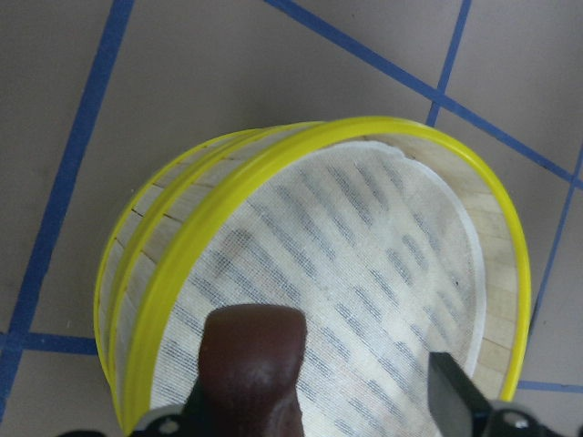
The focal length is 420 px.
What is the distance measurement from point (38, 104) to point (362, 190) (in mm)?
172

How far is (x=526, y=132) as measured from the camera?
1.366ft

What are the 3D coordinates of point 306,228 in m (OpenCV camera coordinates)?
(0.005, 0.005, 0.202)

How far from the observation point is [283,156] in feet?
0.508

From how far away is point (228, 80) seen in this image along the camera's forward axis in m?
0.263

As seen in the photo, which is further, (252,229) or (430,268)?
(430,268)

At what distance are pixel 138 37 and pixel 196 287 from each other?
0.149 meters

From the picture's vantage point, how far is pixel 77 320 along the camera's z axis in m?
0.240

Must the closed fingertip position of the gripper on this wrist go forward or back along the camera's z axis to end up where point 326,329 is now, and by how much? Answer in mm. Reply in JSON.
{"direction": "forward", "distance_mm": 58}

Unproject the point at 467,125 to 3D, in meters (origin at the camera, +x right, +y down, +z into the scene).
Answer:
(0.153, -0.082, 0.373)

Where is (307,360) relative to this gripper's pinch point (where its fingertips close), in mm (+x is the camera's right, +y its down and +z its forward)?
(-6, 15, 54)

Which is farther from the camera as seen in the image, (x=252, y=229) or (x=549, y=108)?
(x=549, y=108)

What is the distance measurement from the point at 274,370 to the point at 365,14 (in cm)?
27.3

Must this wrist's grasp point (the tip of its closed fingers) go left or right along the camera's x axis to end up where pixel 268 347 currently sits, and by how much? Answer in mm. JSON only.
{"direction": "left", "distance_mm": 20}

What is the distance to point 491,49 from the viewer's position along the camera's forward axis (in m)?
0.374

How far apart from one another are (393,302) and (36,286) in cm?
19.6

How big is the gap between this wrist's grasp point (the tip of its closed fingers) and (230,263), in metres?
0.061

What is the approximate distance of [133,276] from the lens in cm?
17.2

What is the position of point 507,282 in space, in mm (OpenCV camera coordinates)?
(123, 38, 244)

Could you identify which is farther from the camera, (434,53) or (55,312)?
(434,53)

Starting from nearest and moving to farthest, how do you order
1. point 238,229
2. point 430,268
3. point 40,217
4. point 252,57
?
1. point 238,229
2. point 40,217
3. point 430,268
4. point 252,57

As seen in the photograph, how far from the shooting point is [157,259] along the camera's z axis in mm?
154

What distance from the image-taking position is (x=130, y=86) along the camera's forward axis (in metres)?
0.236

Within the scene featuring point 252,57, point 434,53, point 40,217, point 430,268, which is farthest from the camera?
point 434,53

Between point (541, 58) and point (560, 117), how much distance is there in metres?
0.070

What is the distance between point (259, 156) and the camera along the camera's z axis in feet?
0.509

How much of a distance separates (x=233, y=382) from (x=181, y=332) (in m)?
0.068
